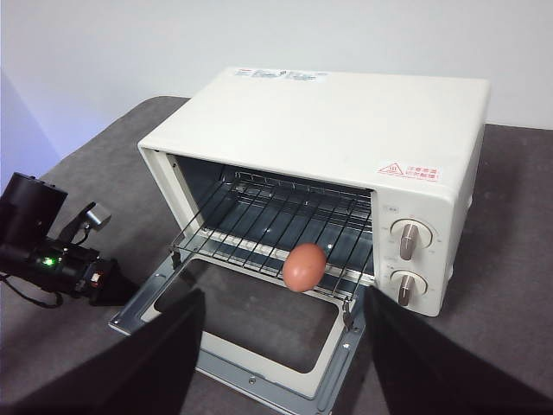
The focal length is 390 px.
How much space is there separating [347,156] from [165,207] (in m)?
0.43

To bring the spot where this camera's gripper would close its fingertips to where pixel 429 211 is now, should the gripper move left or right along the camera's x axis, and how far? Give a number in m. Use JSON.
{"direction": "right", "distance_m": 0.122}

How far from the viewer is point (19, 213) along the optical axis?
17.17 inches

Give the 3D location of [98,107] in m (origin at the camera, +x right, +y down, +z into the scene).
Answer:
(-0.566, -0.303, 1.203)

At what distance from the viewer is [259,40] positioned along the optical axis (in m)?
0.80

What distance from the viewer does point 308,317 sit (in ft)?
1.60

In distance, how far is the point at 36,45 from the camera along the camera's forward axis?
1.13 metres

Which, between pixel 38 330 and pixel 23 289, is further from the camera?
pixel 23 289

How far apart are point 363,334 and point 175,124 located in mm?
339

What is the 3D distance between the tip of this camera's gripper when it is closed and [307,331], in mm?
373

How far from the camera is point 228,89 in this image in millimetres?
526

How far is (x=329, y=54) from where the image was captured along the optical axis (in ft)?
2.48

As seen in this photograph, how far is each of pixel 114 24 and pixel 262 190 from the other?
0.64 m

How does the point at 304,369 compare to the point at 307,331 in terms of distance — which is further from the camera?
the point at 307,331

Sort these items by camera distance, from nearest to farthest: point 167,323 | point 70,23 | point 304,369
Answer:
point 167,323 → point 304,369 → point 70,23

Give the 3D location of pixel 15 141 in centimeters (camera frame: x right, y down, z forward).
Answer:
(-97.9, -23.8, 143.1)

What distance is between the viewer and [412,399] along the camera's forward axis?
86 mm

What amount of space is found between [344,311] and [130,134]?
0.69m

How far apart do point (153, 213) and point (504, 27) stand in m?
0.64

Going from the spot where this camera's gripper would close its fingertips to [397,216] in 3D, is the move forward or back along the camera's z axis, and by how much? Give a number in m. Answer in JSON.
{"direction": "forward", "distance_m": 0.228}

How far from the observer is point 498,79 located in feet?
2.14

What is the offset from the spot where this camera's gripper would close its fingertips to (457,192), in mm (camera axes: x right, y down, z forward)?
(142, -41, 199)

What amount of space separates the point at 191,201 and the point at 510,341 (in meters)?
0.42

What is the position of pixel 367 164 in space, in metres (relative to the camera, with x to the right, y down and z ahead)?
(0.078, -0.038, 0.359)

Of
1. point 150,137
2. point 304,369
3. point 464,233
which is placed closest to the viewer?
point 304,369

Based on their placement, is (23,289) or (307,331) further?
(23,289)

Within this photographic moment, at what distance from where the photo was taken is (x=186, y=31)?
864 mm
